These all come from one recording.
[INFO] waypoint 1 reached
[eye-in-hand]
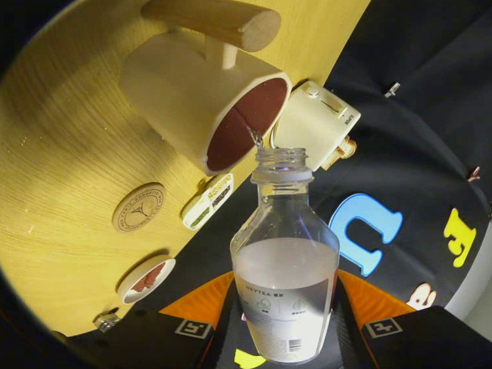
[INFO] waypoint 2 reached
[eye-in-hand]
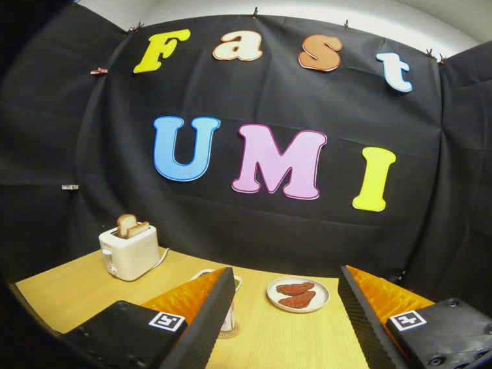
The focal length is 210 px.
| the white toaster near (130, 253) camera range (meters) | 0.567 |
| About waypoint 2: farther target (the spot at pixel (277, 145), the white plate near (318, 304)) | spot at pixel (277, 145) |
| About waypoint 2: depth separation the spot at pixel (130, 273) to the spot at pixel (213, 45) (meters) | 0.272 |
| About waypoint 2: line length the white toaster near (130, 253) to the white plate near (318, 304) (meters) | 0.594 |
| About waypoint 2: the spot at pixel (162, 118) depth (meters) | 0.897 |
